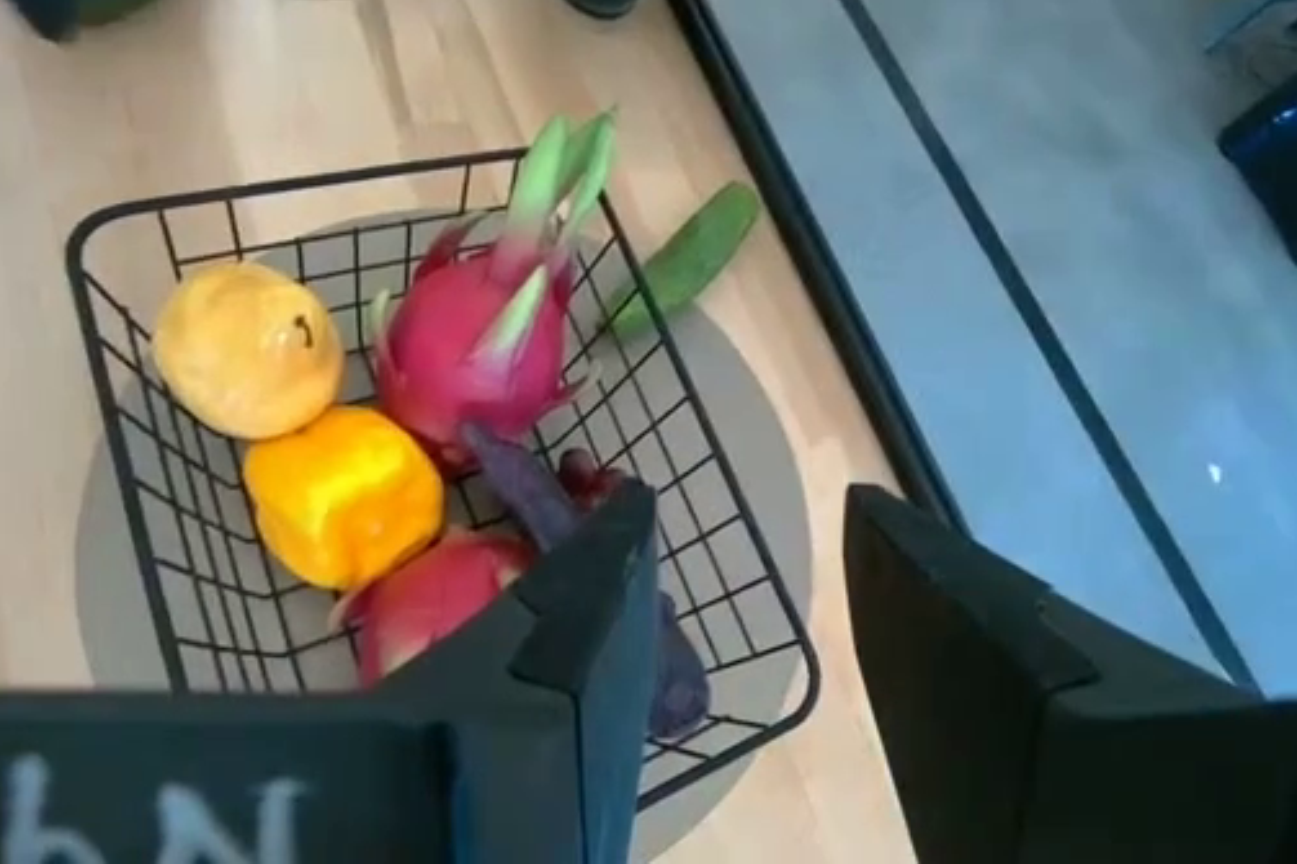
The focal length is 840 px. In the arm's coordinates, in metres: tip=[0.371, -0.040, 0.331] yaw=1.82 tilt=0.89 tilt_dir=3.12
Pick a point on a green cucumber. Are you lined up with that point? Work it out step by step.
Green cucumber: at (682, 259)
Where the gripper would land if it went straight down: (448, 751)
Error right in the picture ~ 0.110 m
Error up in the picture ~ 0.289 m
Picture right, in the arm's axes = (cos(yaw), sin(yaw)) = (cos(1.82), sin(1.82)) = (-0.247, 0.969)
Picture up, in the arm's axes = (-sin(yaw), cos(yaw)) = (-0.969, -0.247)
Move = error right * picture right + error up * picture up = 0.110 * (-0.247, 0.969) + 0.289 * (-0.969, -0.247) = (-0.307, 0.035) m
Target = tip + move = (0.371, -0.040) + (-0.307, 0.035) = (0.064, -0.005) m
Length of the move = sqrt((-0.307)**2 + 0.035**2) = 0.309 m
Lined up (within 0.02 m)? 0.309 >= 0.02, so no
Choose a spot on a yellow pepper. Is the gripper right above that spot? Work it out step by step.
Yellow pepper: at (341, 504)
Where the gripper would land if it went straight down: (448, 751)
Error right in the picture ~ -0.062 m
Error up in the picture ~ 0.089 m
Picture right, in the arm's axes = (cos(yaw), sin(yaw)) = (cos(1.82), sin(1.82)) = (-0.247, 0.969)
Picture up, in the arm's axes = (-sin(yaw), cos(yaw)) = (-0.969, -0.247)
Move = error right * picture right + error up * picture up = -0.062 * (-0.247, 0.969) + 0.089 * (-0.969, -0.247) = (-0.071, -0.082) m
Target = tip + move = (0.371, -0.040) + (-0.071, -0.082) = (0.300, -0.122) m
Length of the move = sqrt((-0.071)**2 + (-0.082)**2) = 0.108 m
Lined up (within 0.02 m)? 0.108 >= 0.02, so no
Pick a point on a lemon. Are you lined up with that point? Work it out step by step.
Lemon: at (248, 349)
Where the gripper would land if it went straight down: (448, 751)
Error right in the picture ~ -0.107 m
Error up in the picture ~ 0.142 m
Picture right, in the arm's axes = (cos(yaw), sin(yaw)) = (cos(1.82), sin(1.82)) = (-0.247, 0.969)
Picture up, in the arm's axes = (-sin(yaw), cos(yaw)) = (-0.969, -0.247)
Move = error right * picture right + error up * picture up = -0.107 * (-0.247, 0.969) + 0.142 * (-0.969, -0.247) = (-0.111, -0.139) m
Target = tip + move = (0.371, -0.040) + (-0.111, -0.139) = (0.260, -0.179) m
Length of the move = sqrt((-0.111)**2 + (-0.139)**2) = 0.178 m
Lined up (within 0.02 m)? 0.178 >= 0.02, so no
